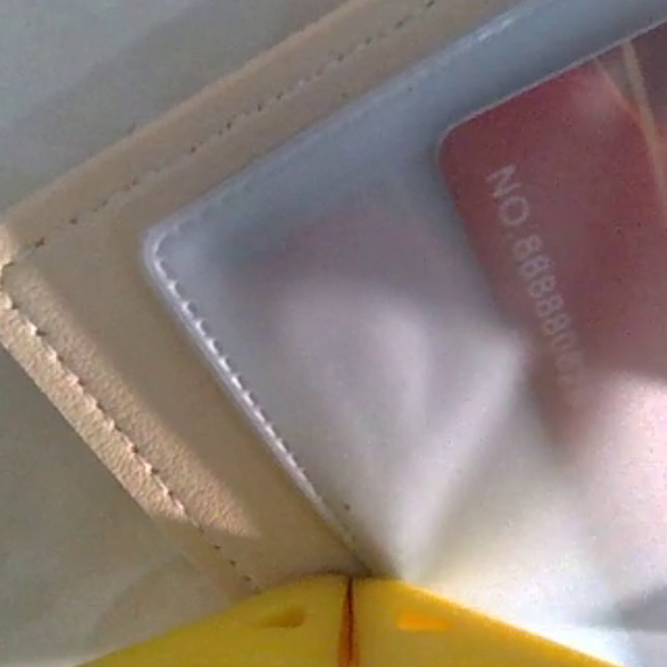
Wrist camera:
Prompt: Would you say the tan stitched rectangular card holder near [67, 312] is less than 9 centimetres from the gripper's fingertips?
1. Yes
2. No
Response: 1

